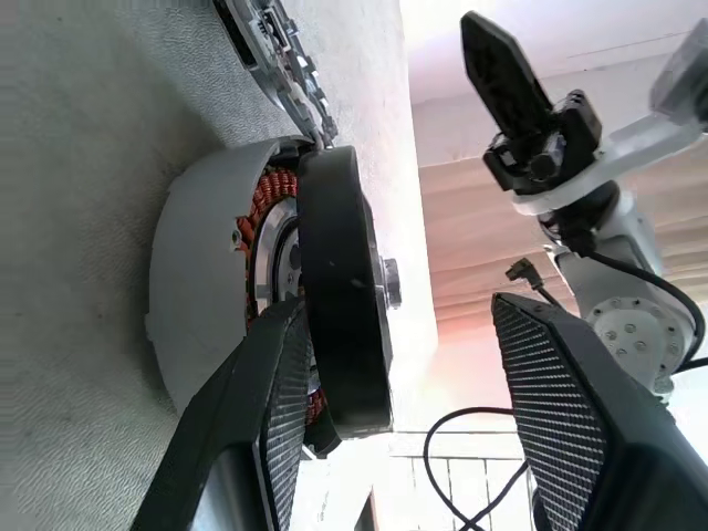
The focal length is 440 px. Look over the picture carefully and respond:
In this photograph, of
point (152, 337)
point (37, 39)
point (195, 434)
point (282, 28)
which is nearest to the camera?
point (195, 434)

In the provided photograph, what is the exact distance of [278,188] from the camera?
0.454 feet

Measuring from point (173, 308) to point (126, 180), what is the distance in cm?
3.4

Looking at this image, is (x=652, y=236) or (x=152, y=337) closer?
(x=152, y=337)

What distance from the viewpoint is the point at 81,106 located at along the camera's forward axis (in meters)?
0.097

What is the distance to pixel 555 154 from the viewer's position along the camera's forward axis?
23.6cm

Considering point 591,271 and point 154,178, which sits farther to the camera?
point 591,271

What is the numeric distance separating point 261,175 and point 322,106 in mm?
54

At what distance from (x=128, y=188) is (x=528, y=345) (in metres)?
0.101

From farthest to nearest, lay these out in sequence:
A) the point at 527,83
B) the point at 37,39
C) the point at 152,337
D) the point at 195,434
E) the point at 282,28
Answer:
the point at 527,83, the point at 282,28, the point at 152,337, the point at 37,39, the point at 195,434

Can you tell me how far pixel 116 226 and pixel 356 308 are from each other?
0.061m

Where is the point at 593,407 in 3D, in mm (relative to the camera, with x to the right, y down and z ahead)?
(34, 20, 63)

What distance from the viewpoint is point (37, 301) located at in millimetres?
84

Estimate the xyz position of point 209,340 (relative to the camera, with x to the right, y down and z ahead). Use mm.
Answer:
(-36, 17, 106)

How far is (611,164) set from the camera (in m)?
0.233

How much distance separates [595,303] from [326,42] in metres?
0.245

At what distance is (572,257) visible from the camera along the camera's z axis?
0.284 meters

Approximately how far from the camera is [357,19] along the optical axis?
37.0cm

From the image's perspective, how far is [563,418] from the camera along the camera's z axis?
0.071m

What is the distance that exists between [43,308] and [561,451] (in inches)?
3.91

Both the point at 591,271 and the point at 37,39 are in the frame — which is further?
the point at 591,271

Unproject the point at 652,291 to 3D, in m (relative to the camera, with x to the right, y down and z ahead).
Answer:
(0.177, 0.014, 0.260)

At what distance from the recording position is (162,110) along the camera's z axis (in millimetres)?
125
